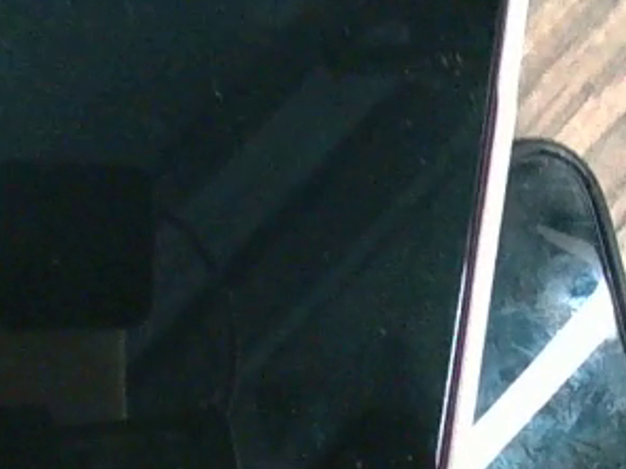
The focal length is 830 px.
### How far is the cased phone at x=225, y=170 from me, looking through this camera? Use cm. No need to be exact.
About 10 centimetres.

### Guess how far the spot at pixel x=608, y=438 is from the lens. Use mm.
The depth is 146 millimetres.

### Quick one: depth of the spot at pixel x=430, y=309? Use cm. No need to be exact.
11 centimetres, roughly.

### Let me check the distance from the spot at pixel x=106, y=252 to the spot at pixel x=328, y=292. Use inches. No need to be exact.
1 inch

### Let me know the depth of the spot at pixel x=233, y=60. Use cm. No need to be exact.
Estimated at 10 centimetres.

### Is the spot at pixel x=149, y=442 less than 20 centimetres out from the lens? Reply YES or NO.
YES

